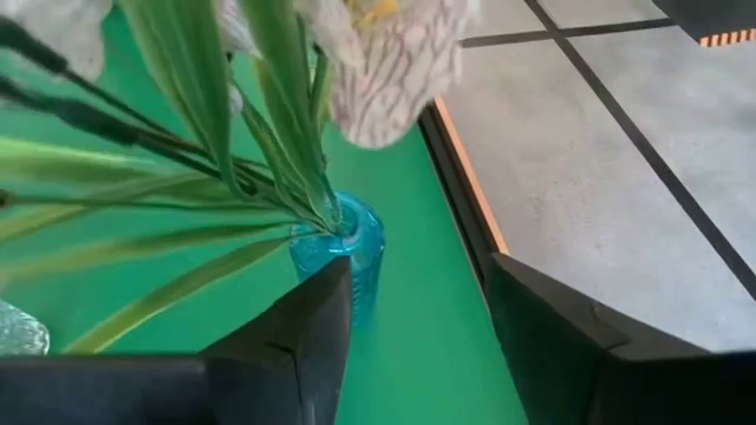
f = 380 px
Teleop check — nudging the hand 15cm forward, would it still be short of the blue vase seen at <358, 243>? Return a boolean. False
Which way should I jog the tool to line it up with the blue vase seen at <358, 243>, left or right? Tell me briefly. Should be left.
